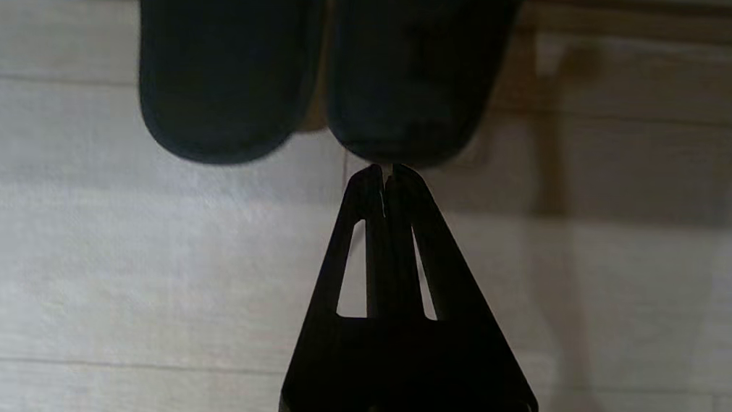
what is distance of the point at (146, 267) to the camera 309 millimeters.
Depth to the point at (128, 173), please. 298 millimeters.
depth from camera for the point at (714, 315) 347 millimeters.
how far is the point at (646, 124) from the point at (128, 173) in real life 346 millimeters.
How far does the point at (115, 1) sit from the point at (714, 315)? 460 millimeters.
Determine whether the point at (246, 276) is positioned at a distance of less than 800 millimeters from the camera. Yes.
is the camera less than 600 millimeters away from the point at (646, 124) Yes.
